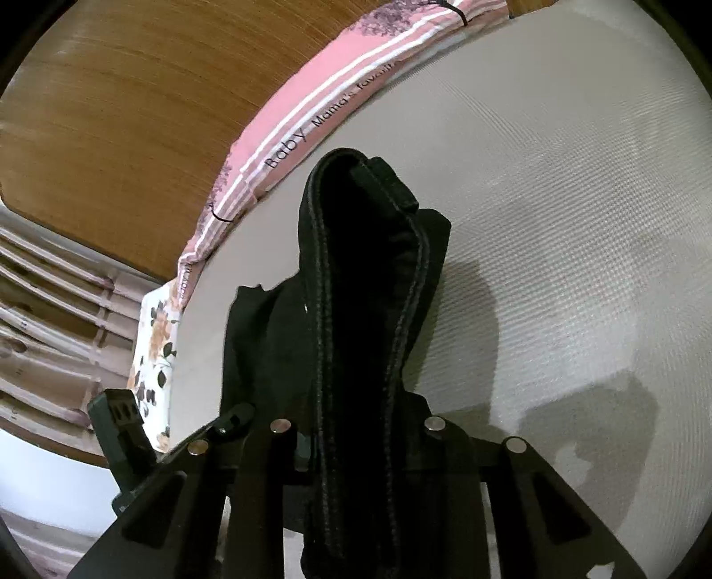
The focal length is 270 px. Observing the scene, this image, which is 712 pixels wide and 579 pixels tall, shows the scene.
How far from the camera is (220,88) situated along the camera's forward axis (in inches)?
16.25

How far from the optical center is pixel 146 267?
1.015m

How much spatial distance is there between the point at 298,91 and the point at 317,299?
17.00 inches

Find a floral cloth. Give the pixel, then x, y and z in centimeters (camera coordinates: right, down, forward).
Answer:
(153,356), at (-66.9, 17.7, 72.7)

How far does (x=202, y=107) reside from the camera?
44.4cm

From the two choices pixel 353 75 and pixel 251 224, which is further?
pixel 251 224

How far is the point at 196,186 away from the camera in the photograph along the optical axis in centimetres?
67.1

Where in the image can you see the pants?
[365,290]

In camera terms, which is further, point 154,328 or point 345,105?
point 154,328

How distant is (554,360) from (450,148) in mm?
195

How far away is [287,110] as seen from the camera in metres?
0.360

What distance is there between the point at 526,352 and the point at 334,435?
113mm

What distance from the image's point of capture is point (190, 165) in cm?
59.4

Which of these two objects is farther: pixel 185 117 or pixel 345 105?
pixel 185 117

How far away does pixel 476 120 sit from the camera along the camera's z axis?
0.196 m

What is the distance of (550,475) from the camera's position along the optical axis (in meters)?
0.049

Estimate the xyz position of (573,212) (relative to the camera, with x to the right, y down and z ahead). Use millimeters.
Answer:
(134, -56, 122)

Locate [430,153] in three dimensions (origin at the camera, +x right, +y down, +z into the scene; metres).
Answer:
(0.071, -0.140, 0.224)

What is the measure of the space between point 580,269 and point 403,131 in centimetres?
24.0
